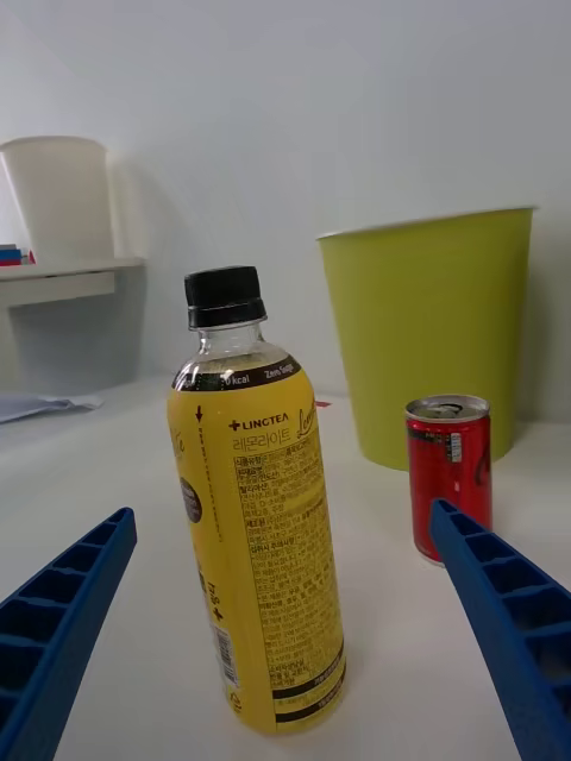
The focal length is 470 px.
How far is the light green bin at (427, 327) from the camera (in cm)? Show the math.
Physical size ≈ 16.5 cm
Edges: (343, 358), (521, 330)
Size in the image = √((521 - 343)² + (358 - 330)²) = 180 px
Depth = focal length · physical size / size in the image = 470 · 16.5 / 180 = 43.1 cm
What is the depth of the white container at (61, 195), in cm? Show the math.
Physical size ≈ 23.8 cm
Edges: (51, 136), (62, 265)
Size in the image = √((62 - 51)² + (265 - 136)²) = 129 px
Depth = focal length · physical size / size in the image = 470 · 23.8 / 129 = 86.7 cm
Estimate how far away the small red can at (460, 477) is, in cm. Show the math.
Physical size ≈ 5.0 cm
Edges: (409, 479), (490, 477)
Size in the image = √((490 - 409)² + (479 - 477)²) = 81 px
Depth = focal length · physical size / size in the image = 470 · 5.0 / 81 = 29.0 cm
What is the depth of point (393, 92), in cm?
53.0
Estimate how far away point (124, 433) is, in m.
0.681
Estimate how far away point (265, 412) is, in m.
0.173
